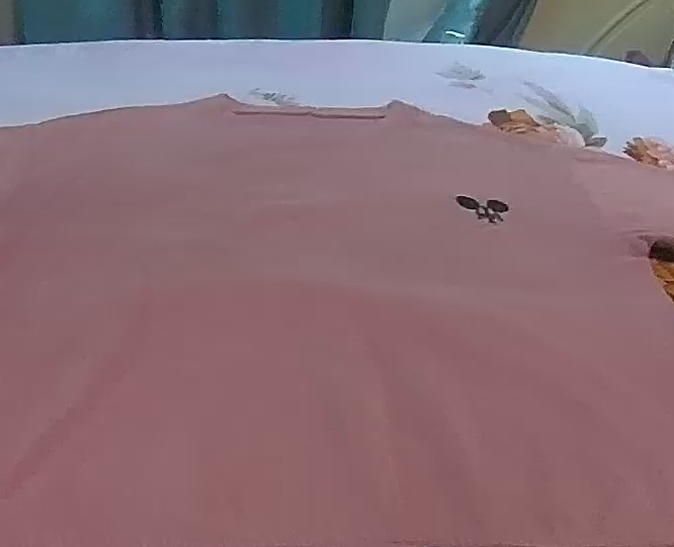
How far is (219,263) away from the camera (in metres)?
0.492

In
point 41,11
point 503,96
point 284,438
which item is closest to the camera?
point 284,438

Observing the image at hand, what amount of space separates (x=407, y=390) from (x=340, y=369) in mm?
39

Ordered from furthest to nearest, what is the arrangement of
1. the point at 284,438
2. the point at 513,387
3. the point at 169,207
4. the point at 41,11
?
the point at 41,11
the point at 169,207
the point at 513,387
the point at 284,438

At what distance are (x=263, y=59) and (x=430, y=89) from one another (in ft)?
0.629

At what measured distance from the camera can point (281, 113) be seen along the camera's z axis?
0.713 metres

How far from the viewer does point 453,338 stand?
18.14 inches

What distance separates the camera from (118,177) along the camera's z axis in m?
0.577

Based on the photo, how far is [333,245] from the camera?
531 mm

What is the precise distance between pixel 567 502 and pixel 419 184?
326 mm

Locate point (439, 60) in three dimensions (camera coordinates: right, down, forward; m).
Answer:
(0.129, -0.254, 0.875)

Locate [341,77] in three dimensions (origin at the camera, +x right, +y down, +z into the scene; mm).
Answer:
(11, -213, 806)

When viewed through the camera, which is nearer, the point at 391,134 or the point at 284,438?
the point at 284,438

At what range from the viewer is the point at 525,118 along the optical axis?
0.779m

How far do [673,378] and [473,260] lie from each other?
166 millimetres

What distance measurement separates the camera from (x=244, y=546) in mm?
318

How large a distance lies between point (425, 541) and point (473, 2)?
1523 mm

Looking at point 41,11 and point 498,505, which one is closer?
point 498,505

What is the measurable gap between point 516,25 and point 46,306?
149.3 centimetres

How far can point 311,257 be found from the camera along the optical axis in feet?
1.687

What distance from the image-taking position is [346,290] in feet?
1.588

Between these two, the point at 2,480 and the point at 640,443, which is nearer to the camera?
the point at 2,480

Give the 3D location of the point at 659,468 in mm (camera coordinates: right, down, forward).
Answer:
(187, 101, 390)
